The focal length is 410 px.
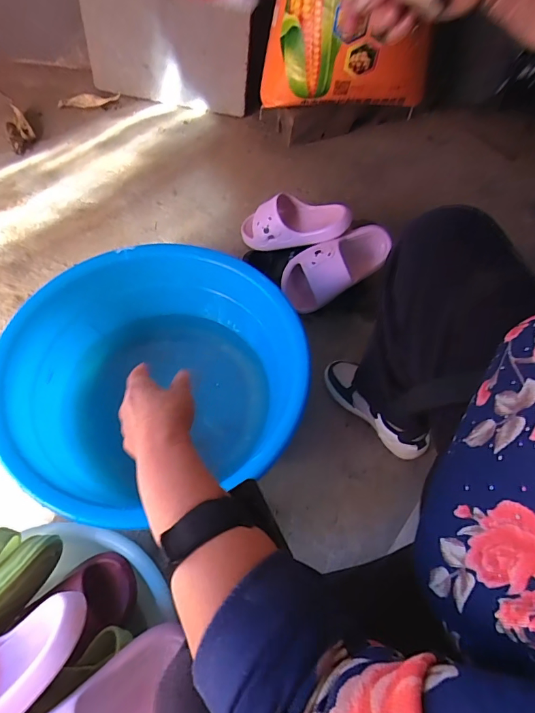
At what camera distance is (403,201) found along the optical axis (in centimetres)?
126.1

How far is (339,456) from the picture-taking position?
0.73 metres

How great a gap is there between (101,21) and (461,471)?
54.70 inches

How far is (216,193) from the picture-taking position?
1.05m

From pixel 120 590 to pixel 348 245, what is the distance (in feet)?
2.26

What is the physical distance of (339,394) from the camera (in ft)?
2.50

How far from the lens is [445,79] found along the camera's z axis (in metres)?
1.16

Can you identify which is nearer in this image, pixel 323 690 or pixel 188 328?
pixel 323 690

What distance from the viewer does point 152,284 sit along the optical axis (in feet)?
2.45

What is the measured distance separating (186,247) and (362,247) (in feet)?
1.15

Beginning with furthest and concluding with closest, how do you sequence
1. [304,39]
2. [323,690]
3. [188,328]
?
[304,39]
[188,328]
[323,690]

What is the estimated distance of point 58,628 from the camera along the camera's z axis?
0.43 metres

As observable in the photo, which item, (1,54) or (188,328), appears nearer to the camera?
(188,328)

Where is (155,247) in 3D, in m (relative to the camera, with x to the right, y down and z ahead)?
(-0.192, -0.187, 0.710)

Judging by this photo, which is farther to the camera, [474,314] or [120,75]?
[120,75]

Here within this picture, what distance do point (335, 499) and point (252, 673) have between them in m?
0.51

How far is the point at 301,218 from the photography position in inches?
34.94

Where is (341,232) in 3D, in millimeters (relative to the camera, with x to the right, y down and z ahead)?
(147, -247, 824)

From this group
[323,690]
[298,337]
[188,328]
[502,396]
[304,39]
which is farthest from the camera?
[304,39]

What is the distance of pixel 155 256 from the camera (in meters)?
0.71

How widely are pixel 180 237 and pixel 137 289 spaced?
0.29 m

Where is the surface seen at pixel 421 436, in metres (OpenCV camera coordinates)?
(0.251, 0.130, 0.675)

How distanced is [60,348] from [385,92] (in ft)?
3.47
